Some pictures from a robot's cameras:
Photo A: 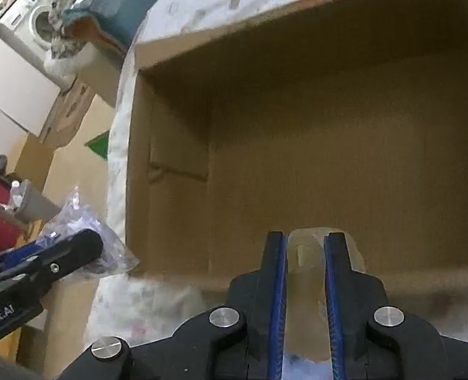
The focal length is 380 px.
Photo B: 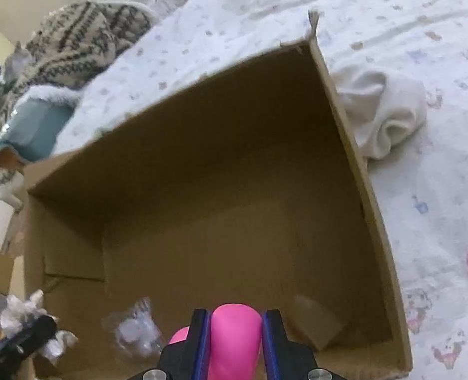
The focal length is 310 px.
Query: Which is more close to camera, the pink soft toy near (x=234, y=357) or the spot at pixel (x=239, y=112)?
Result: Going with the pink soft toy near (x=234, y=357).
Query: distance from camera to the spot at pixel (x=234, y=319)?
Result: Close to 114 mm.
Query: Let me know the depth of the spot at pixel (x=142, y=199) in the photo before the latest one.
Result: Approximately 322 mm.
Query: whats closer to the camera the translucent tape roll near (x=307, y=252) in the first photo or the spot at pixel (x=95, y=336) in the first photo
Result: The translucent tape roll near (x=307, y=252) in the first photo is closer to the camera.
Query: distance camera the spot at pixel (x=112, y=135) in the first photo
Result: Estimated at 538 mm.
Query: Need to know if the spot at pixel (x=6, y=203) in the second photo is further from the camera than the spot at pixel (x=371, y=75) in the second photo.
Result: Yes.
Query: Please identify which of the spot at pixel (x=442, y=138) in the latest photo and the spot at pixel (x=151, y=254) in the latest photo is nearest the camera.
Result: That's the spot at pixel (x=442, y=138) in the latest photo.
